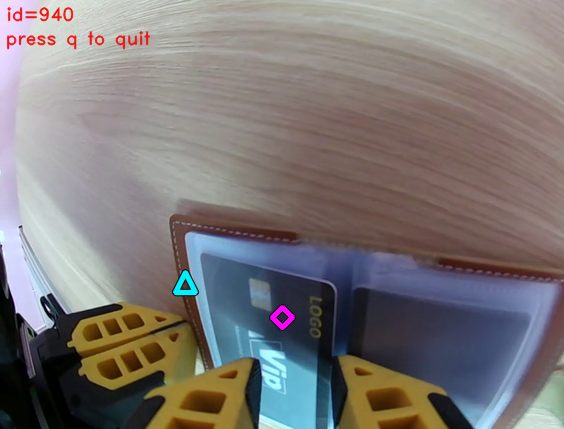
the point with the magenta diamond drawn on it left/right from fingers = left 5 millimetres
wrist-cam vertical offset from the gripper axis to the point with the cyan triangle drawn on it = up 2 millimetres
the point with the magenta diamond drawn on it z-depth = 97 millimetres
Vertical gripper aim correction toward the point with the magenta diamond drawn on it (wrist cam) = up
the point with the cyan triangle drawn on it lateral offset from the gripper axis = left 51 millimetres
